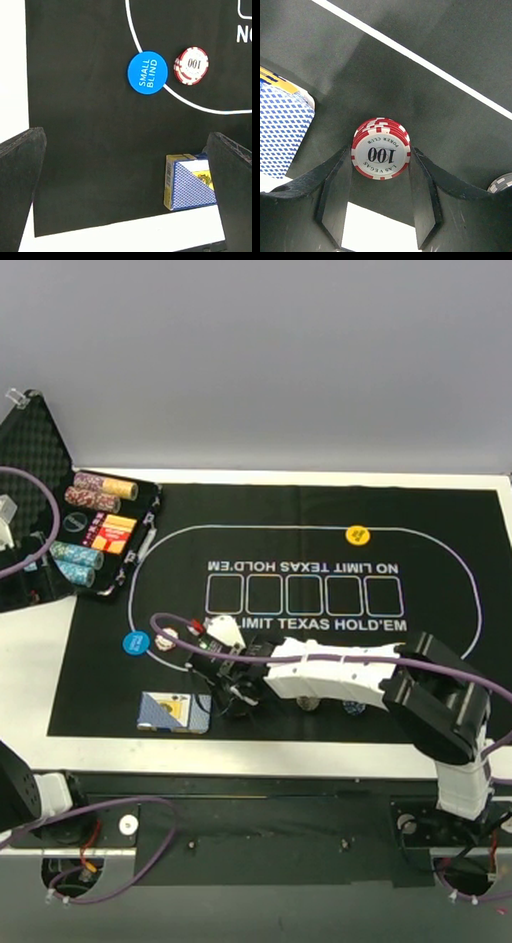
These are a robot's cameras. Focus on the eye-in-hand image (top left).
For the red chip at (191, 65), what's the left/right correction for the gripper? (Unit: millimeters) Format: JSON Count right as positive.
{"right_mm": 71}

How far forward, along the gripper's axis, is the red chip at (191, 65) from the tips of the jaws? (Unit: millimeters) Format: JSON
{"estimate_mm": 191}

